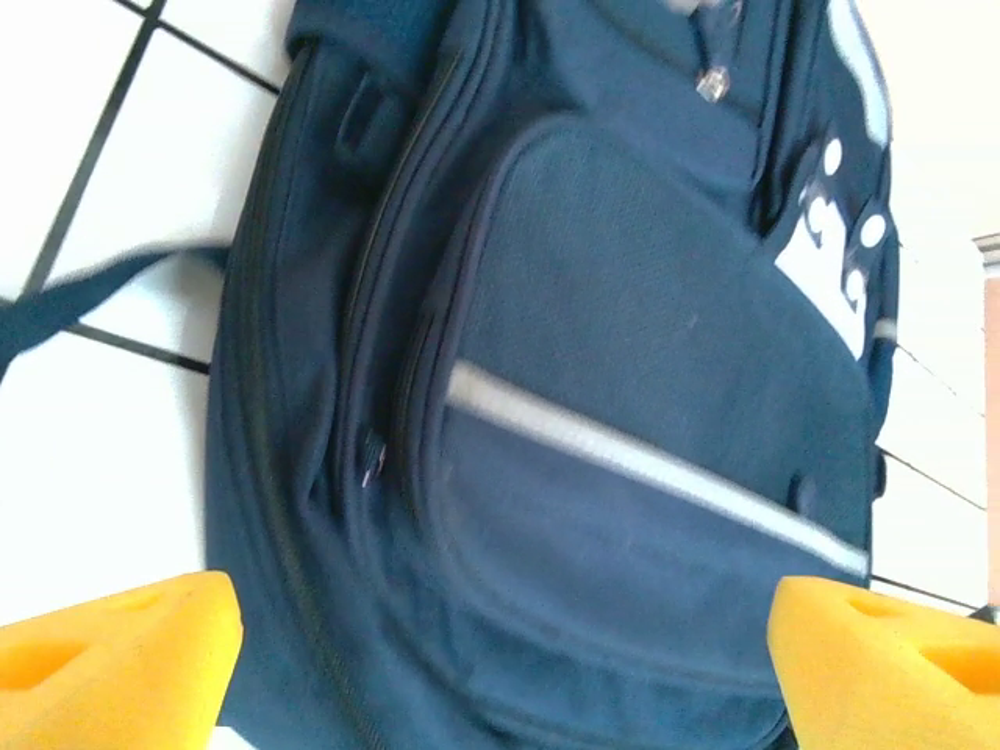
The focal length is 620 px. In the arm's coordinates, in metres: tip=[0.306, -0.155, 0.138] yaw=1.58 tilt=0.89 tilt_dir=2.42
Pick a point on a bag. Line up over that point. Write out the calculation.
Bag: at (625, 392)
Going straight down, the gripper lands at: (285, 547)
Offset right in the image ≈ 0.100 m
Offset up in the image ≈ 0.046 m
Image right, in the arm's axes = (cos(yaw), sin(yaw)) = (cos(1.58), sin(1.58)) = (-0.009, 1.000)
Image up, in the arm's axes = (-sin(yaw), cos(yaw)) = (-1.000, -0.009)
Move = offset right · image right + offset up · image up = 0.100 · (-0.009, 1.000) + 0.046 · (-1.000, -0.009) = (-0.047, 0.100) m
Target = tip + move = (0.306, -0.155) + (-0.047, 0.100) = (0.259, -0.055) m
Distance to move = √((-0.047)² + 0.100²) = 0.110 m
Already lined up (within 0.02 m)? 0.110 ≥ 0.02, so no
